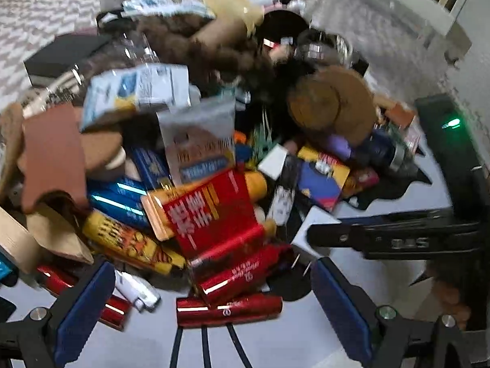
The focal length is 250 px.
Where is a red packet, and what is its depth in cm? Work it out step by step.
Position in the image: (217, 210)
Endpoints: (174, 232), (248, 192)
Size in the image = √((248 − 174)² + (232 − 192)²) = 84 px
Real size ≈ 6.1 cm
Distance from the camera = focal length × real size ÷ size in the image = 250 × 6.1 ÷ 84 = 18.2 cm
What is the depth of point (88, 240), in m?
0.160
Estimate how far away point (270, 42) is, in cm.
32.5
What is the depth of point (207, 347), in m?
0.159
